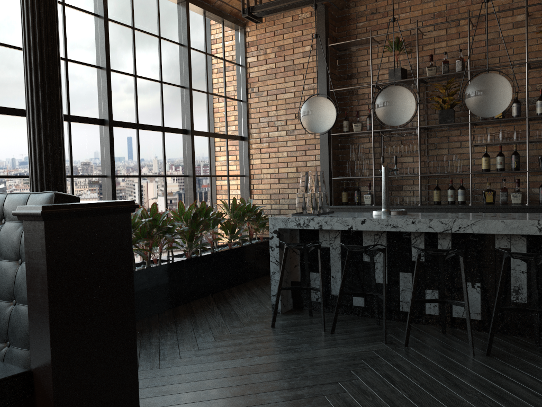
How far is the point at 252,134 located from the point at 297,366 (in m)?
4.19

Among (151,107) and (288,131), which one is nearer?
(151,107)

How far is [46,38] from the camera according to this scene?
272 centimetres

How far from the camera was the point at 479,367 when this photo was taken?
2990 mm

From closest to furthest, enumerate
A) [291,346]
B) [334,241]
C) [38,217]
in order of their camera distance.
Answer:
[38,217], [291,346], [334,241]

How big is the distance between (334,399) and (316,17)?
4.94 m

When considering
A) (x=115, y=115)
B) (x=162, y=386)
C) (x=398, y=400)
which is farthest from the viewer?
(x=115, y=115)

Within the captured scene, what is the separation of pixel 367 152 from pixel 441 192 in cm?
109

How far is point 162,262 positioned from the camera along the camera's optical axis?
489 centimetres

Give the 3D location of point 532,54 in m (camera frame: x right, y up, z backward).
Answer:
(2.91, 1.65, -5.23)

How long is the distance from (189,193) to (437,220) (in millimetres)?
3141

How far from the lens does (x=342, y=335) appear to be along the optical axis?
370cm

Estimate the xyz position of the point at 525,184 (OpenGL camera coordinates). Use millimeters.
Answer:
(2885, 219, -5324)

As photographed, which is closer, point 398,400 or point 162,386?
point 398,400

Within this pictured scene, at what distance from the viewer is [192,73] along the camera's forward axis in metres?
5.83

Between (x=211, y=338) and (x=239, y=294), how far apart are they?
1.47 metres

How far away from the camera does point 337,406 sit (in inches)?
99.7

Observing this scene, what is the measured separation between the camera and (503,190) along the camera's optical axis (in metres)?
5.23

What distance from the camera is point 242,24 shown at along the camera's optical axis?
6.62m

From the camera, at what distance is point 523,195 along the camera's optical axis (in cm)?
513

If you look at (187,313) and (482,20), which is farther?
(482,20)

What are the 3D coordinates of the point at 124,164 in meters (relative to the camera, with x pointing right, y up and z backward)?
(-1.53, 0.41, -4.90)

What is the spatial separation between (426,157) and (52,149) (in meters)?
4.23
